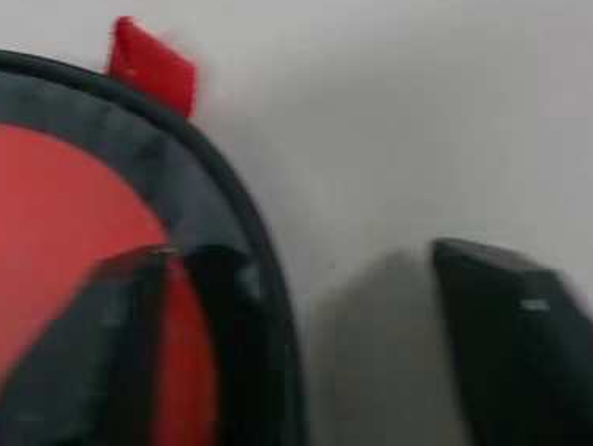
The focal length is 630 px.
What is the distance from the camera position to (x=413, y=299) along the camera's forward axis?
0.354ft

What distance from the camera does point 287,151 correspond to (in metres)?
0.121

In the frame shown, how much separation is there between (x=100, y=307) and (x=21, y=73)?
79mm

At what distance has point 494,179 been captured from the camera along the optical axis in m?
0.115

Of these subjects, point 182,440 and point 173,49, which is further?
point 173,49

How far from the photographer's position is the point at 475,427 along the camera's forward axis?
92mm

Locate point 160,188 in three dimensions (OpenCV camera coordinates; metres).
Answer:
(-0.025, -0.006, 0.111)

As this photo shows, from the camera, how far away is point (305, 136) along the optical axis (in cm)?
12.2

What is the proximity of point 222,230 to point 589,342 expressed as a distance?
0.056m

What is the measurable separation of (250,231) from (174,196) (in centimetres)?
1.5

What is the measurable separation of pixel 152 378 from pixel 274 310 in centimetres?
2.3

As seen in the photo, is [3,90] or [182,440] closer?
[182,440]

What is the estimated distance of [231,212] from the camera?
10.7cm

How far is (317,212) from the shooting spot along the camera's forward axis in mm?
116

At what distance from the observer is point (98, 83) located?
0.122 metres

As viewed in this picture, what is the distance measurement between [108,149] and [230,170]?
2.5 cm

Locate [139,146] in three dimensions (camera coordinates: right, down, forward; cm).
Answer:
(-3.0, -1.5, 11.5)

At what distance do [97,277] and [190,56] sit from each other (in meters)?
0.068

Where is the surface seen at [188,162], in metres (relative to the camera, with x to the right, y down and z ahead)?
(-0.020, -0.011, 0.111)

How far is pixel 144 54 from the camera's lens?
4.83 inches
